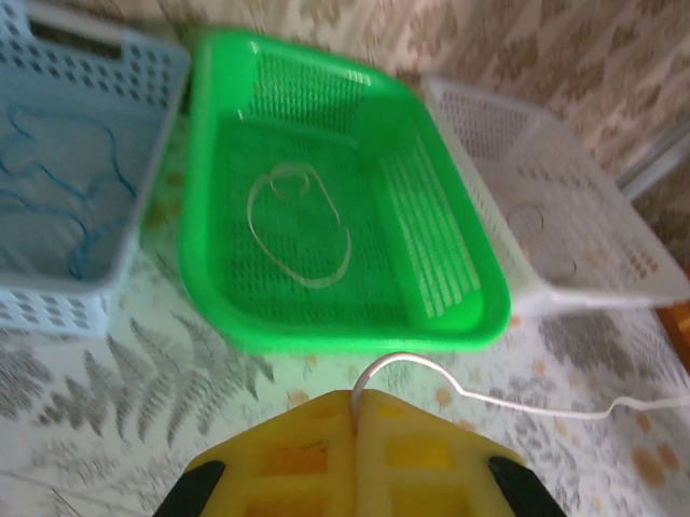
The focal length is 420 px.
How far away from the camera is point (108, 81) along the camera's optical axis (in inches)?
16.67

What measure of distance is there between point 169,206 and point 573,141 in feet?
1.829

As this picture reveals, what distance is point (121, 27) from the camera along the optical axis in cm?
43.3

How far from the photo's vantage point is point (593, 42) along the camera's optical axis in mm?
577

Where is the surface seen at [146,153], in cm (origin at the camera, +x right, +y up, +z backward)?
(-20.2, 10.5, -41.6)

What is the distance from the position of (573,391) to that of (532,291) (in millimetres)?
159

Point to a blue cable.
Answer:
[64,184]

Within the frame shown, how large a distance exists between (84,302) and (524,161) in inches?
25.28

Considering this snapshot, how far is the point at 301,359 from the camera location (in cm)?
35.5

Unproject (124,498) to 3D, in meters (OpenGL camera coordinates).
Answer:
(-0.137, -0.146, -0.254)

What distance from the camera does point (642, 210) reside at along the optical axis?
83.7 centimetres

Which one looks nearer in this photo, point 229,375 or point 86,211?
point 229,375

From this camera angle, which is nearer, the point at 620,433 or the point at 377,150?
the point at 620,433

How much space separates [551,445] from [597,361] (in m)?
0.154

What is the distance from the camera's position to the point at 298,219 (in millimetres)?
445

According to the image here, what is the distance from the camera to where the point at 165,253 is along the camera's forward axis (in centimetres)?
36.5

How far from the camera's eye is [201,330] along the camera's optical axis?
337mm

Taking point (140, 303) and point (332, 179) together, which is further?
point (332, 179)
